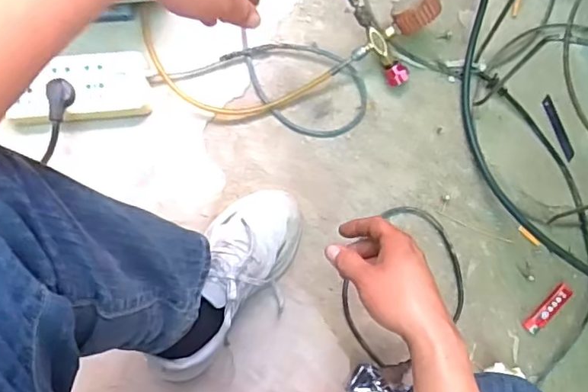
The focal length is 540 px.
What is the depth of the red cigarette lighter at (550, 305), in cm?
76.5
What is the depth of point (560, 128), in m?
0.781
